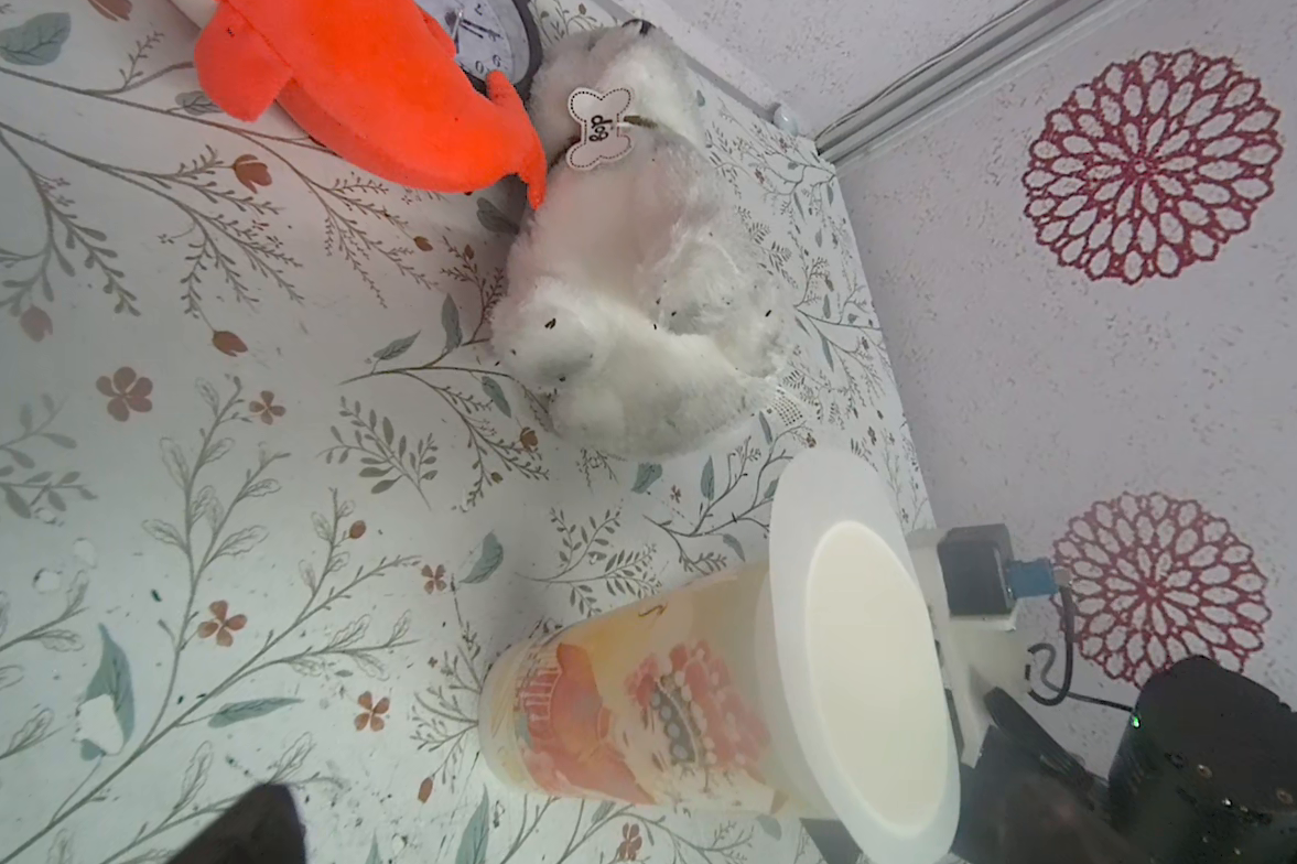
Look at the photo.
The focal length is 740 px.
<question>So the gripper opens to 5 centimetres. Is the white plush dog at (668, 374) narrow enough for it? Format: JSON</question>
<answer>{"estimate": false}</answer>
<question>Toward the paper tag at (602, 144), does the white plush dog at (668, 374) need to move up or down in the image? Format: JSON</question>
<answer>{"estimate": "up"}</answer>
